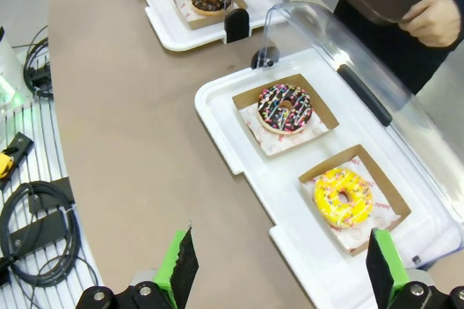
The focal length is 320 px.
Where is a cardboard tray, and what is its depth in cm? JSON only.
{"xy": [398, 204], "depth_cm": 47.9}
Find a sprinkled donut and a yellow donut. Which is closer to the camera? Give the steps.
Sprinkled donut: at (285, 111), depth ≈ 52.4 cm
Yellow donut: at (339, 181), depth ≈ 46.7 cm
Compare the depths: 46.7 < 52.4
Closer: yellow donut
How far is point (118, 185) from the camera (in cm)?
46.3
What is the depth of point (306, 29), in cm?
41.4
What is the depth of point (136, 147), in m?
0.500
